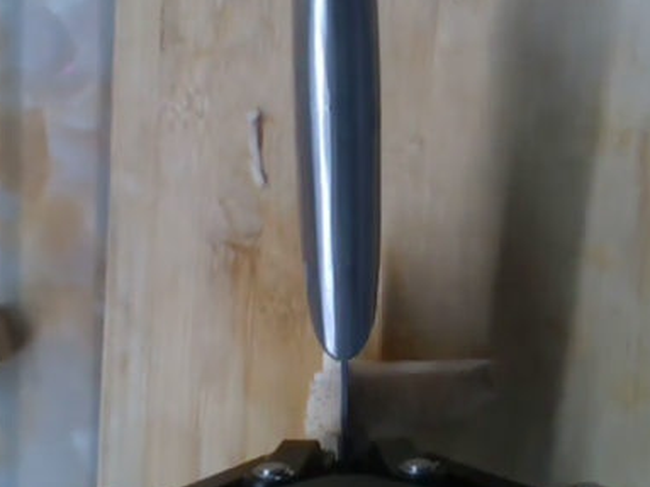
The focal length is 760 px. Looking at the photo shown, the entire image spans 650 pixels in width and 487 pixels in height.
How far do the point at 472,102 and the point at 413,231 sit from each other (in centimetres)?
5.2

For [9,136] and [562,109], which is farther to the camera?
[9,136]

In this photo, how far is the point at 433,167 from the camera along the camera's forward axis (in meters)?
0.283

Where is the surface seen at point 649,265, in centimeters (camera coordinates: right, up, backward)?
(12.0, -0.8, -28.0)

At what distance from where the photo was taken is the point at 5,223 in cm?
31.4

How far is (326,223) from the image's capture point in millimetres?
153

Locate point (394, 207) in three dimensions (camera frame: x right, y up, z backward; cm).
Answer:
(2.6, 1.3, -28.5)

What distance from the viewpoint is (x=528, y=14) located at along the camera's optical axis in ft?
0.899

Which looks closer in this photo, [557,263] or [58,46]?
[557,263]

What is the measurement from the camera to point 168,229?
293mm

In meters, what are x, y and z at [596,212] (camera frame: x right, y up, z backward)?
(0.100, 0.011, -0.280)

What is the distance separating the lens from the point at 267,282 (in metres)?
0.292

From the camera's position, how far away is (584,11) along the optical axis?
272 mm

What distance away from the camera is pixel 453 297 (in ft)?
0.945

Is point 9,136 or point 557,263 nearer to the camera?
point 557,263

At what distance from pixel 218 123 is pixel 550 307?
14.3 centimetres

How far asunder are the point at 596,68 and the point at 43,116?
212 mm

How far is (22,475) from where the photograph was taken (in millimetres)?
326

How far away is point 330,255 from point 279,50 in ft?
0.486

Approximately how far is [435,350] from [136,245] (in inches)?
4.74

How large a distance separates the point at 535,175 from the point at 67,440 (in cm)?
21.7
